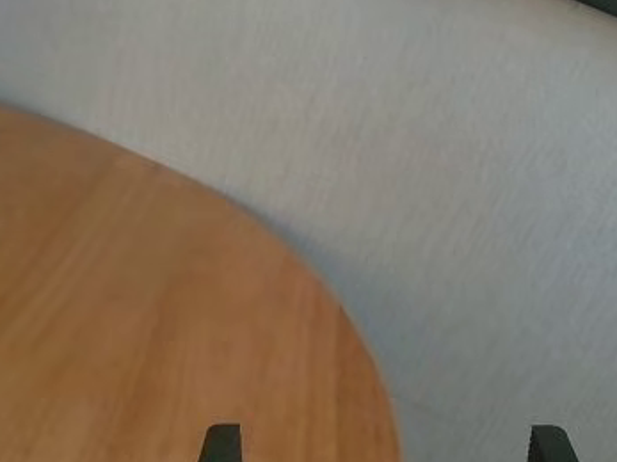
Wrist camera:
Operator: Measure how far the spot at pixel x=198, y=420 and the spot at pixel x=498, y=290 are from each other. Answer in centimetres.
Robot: They're about 29.3 centimetres apart.
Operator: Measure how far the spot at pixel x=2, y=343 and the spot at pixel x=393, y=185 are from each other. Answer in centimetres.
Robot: They're about 30.7 centimetres apart.
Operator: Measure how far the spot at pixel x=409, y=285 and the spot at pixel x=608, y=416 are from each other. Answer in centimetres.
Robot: They're about 19.9 centimetres apart.
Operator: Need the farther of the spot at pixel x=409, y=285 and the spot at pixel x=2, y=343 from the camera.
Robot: It would be the spot at pixel x=409, y=285.
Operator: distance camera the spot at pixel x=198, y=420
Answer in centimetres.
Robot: 35.3 centimetres.
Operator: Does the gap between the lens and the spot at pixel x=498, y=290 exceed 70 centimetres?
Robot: no
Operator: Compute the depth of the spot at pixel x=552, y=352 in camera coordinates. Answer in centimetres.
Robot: 55.9 centimetres or so.
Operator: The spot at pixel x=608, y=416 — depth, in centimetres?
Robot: About 56.4 centimetres from the camera.
